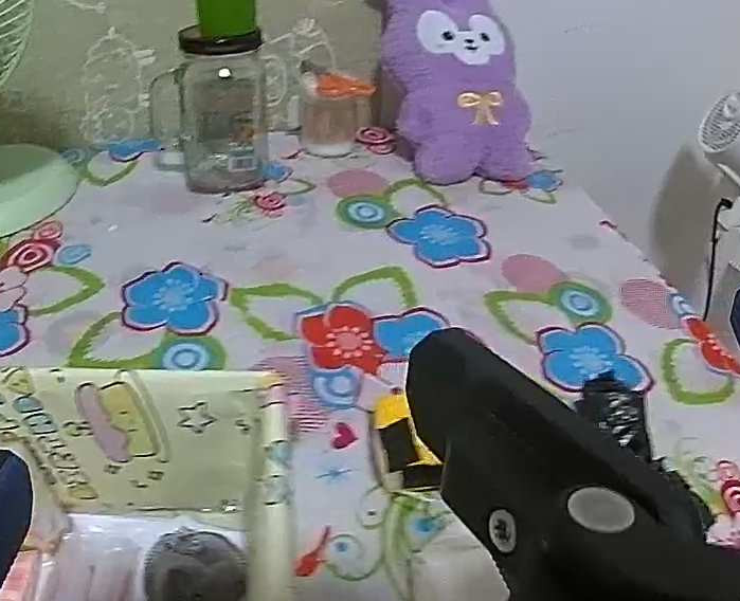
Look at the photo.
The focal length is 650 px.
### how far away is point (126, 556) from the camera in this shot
about 25.4 cm

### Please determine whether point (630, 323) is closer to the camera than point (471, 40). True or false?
true

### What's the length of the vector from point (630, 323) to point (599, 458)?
about 41.1 cm

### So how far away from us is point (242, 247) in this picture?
about 48.6 cm

